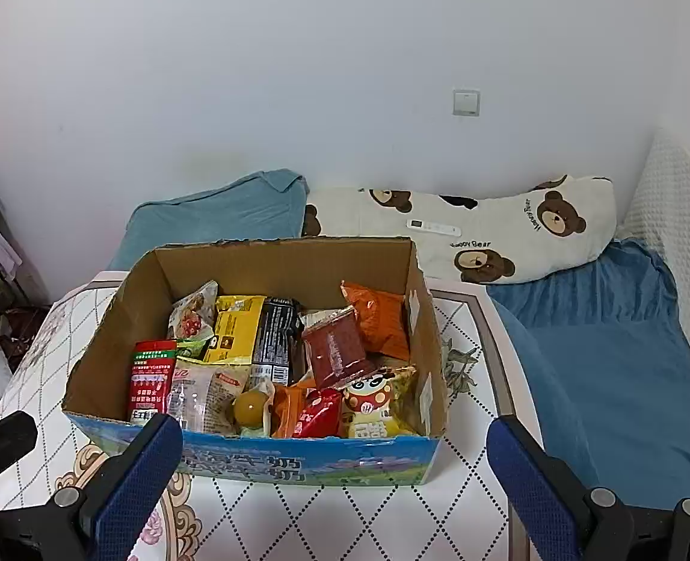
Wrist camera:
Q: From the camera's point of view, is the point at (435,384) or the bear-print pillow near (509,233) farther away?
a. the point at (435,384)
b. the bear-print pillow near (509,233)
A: b. the bear-print pillow near (509,233)
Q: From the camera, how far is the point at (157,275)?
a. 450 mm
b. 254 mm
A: a. 450 mm
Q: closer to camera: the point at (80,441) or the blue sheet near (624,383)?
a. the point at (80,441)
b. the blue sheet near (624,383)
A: a. the point at (80,441)
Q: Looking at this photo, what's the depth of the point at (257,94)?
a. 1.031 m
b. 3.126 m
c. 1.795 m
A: a. 1.031 m
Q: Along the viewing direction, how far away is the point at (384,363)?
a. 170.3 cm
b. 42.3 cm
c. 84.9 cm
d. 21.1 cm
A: b. 42.3 cm
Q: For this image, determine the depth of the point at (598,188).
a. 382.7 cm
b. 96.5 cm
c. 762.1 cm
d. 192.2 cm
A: b. 96.5 cm
